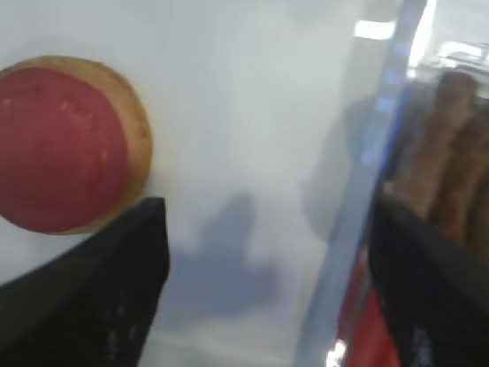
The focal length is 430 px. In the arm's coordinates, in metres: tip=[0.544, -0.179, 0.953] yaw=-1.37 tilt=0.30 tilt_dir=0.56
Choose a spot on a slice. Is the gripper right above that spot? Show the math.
Slice: pixel (49, 145)
Where the gripper would land: (292, 164)
Offset right in the picture: about -0.122 m
Offset up in the picture: about 0.012 m
Picture right, in the arm's axes = (cos(yaw), sin(yaw)) = (cos(-1.37), sin(-1.37)) = (0.199, -0.980)
Picture up, in the arm's axes = (-sin(yaw), cos(yaw)) = (0.980, 0.199)
Move = offset right * picture right + offset up * picture up = -0.122 * (0.199, -0.980) + 0.012 * (0.980, 0.199) = (-0.013, 0.122) m
Goal = tip + move = (0.544, -0.179) + (-0.013, 0.122) = (0.531, -0.057) m
Distance to move = sqrt((-0.013)^2 + 0.122^2) = 0.123 m
Lined up (within 0.02 m)? 0.123 >= 0.02, so no
